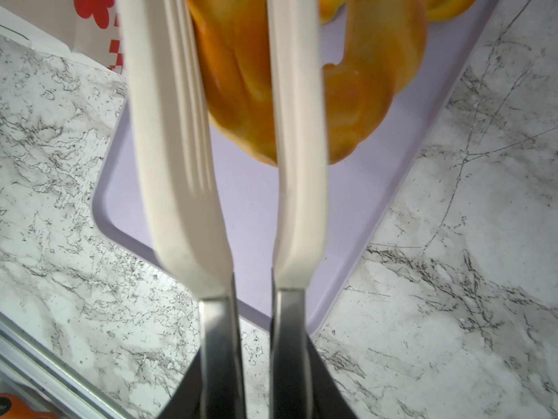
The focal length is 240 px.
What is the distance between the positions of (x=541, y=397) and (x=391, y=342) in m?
0.145

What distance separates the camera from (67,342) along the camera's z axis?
27.6 centimetres

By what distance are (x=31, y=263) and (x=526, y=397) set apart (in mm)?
551

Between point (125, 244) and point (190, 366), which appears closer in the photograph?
point (190, 366)

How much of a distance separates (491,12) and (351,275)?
0.247m

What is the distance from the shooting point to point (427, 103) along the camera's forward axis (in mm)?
223

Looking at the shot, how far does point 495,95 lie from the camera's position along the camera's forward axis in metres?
0.223

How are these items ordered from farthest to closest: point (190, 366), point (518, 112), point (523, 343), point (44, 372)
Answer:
point (44, 372), point (523, 343), point (518, 112), point (190, 366)

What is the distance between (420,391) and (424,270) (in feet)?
0.396

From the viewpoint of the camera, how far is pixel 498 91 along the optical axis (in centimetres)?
22.2

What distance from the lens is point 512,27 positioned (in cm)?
21.5

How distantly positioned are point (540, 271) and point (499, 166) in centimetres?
9.9

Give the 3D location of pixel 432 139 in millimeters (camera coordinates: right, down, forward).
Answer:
(140, -60, 229)

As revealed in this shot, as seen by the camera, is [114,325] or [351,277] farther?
[114,325]

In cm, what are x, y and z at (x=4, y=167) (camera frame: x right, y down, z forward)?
(-32.3, -4.6, 25.2)

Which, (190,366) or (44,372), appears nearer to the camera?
(190,366)

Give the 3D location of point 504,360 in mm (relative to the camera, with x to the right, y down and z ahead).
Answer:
(217, 136, 253)

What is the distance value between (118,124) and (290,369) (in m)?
0.274

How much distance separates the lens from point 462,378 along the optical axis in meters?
0.257

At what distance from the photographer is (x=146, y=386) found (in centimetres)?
27.8

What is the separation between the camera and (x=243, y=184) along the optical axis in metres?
0.239

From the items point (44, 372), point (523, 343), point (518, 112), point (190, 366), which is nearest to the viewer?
point (190, 366)

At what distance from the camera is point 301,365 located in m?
0.063
